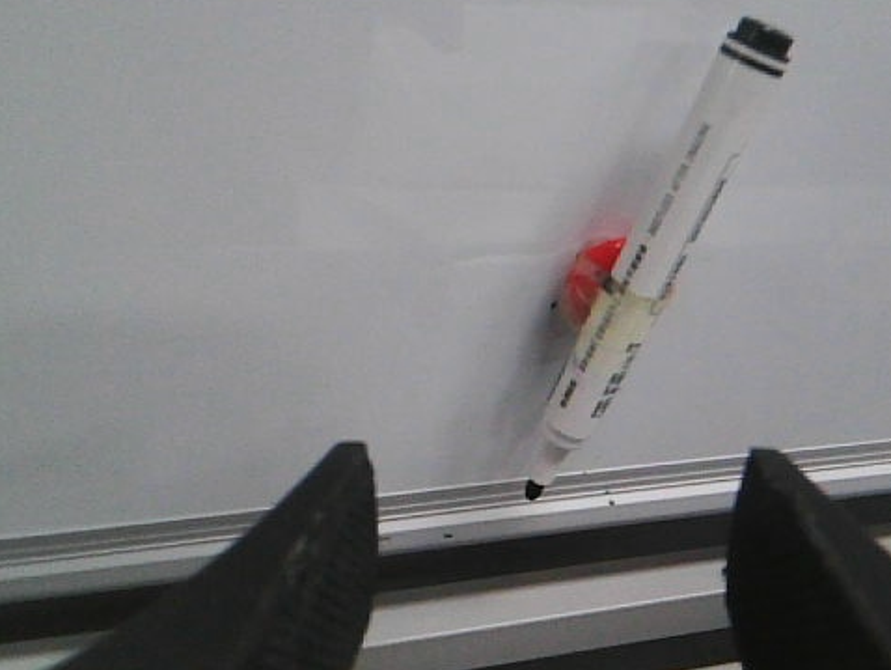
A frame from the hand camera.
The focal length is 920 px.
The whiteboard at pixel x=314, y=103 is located 12 cm from the end effector's fingertips.
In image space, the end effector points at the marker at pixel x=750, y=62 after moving up.
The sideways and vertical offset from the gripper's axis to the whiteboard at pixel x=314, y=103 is 5 cm to the left and 3 cm up.
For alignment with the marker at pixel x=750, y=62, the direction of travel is right.
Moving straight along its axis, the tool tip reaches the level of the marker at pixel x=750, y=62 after 10 cm.
